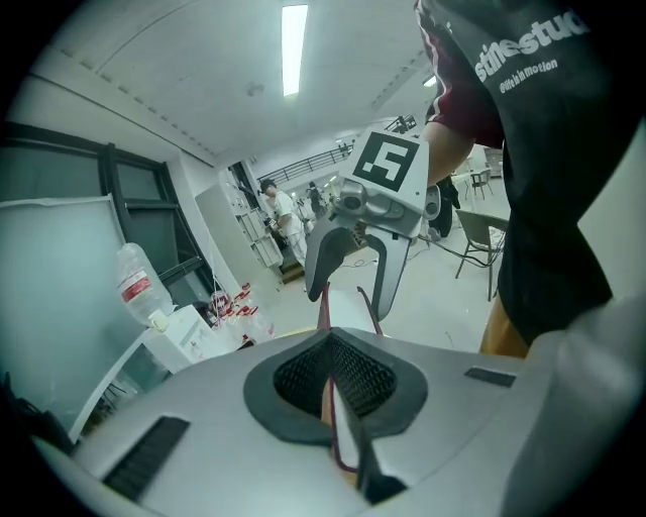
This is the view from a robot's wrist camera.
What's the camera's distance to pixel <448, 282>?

It's roughly 4.0 ft from the lens.

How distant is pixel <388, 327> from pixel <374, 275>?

2.8 ft

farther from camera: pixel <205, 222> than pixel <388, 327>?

yep

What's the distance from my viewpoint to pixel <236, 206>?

Roughly 6.3 ft from the viewpoint.

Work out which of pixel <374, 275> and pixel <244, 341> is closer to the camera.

Pixel <244, 341>, I think.

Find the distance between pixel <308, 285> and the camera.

0.6 ft.

